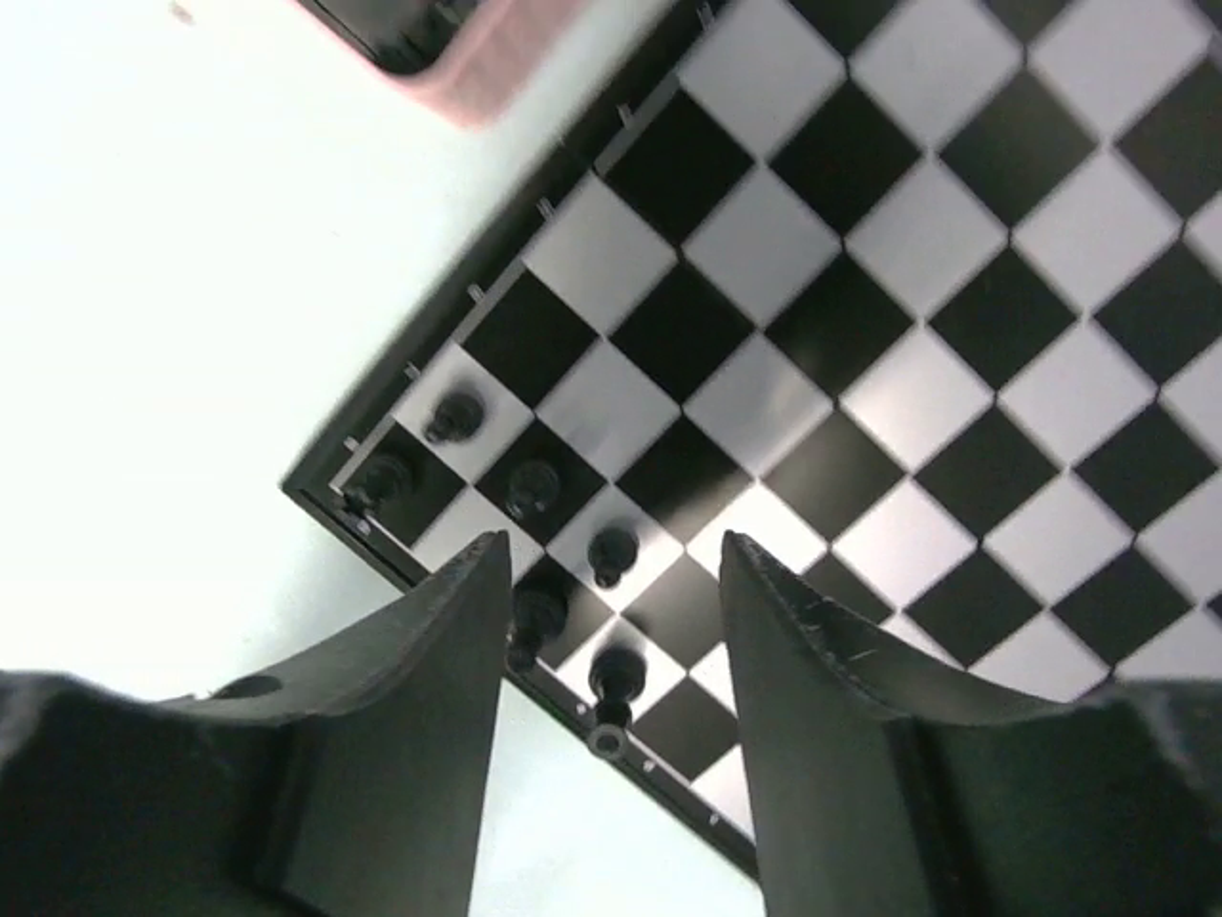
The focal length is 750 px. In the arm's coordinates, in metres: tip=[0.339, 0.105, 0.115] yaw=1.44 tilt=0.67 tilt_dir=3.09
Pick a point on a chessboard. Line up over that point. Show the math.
Chessboard: pixel (854, 291)
Where the gripper would land: (635, 459)
Offset right in the picture ≈ 0.062 m
Offset up in the picture ≈ 0.050 m
Picture right, in the arm's axes = (cos(yaw), sin(yaw)) = (cos(1.44), sin(1.44)) = (0.130, 0.991)
Picture up, in the arm's axes = (-sin(yaw), cos(yaw)) = (-0.991, 0.130)
Move = offset right · picture right + offset up · picture up = 0.062 · (0.130, 0.991) + 0.050 · (-0.991, 0.130) = (-0.041, 0.068) m
New position = tip + move = (0.339, 0.105) + (-0.041, 0.068) = (0.298, 0.173) m
Distance to move = √((-0.041)² + 0.068²) = 0.079 m
Lined up before moving (within 0.02 m)? 0.079 ≥ 0.02, so no
